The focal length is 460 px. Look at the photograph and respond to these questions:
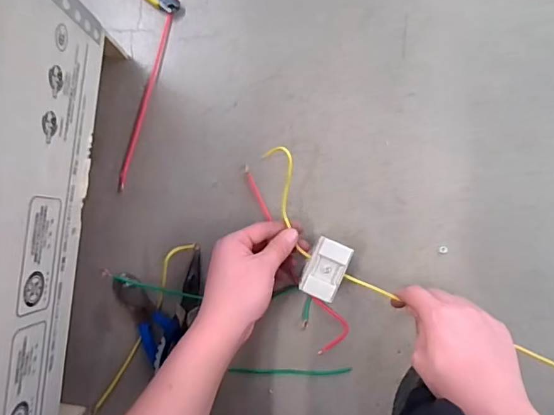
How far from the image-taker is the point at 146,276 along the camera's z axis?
1.796 feet

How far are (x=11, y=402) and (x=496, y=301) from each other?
493 mm

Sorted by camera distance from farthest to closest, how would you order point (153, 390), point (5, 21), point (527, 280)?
point (527, 280) > point (153, 390) > point (5, 21)

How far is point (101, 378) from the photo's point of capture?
21.45 inches

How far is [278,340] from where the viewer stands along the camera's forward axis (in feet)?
1.75

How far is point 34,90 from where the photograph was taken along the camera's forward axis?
1.197 feet

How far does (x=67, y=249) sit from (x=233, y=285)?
16.4cm

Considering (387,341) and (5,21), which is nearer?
(5,21)

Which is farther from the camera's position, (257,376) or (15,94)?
(257,376)

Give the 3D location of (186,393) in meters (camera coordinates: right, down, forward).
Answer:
(-0.075, 0.155, 0.381)

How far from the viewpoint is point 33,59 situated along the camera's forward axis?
35.9 cm

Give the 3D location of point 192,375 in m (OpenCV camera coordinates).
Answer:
(-0.071, 0.143, 0.389)

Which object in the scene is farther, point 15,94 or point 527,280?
point 527,280

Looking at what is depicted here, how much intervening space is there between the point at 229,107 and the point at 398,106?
0.664ft

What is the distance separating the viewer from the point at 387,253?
53.3 centimetres

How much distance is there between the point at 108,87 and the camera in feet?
1.79

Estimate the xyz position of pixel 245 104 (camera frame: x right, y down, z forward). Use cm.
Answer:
(-3.8, -12.4, 55.1)

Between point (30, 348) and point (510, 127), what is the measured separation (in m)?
0.55

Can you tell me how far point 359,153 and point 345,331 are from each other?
0.685ft

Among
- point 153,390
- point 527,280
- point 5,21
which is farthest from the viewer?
point 527,280

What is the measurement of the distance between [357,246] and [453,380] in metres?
0.18

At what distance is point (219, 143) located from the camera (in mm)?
545

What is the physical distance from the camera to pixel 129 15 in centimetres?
55.9
